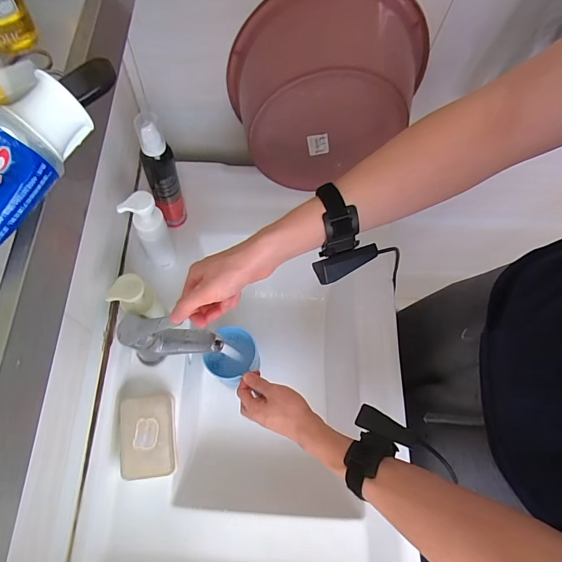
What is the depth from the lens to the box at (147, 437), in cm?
54.2
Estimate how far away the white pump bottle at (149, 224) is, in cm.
59.2
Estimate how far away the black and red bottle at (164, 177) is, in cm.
59.3
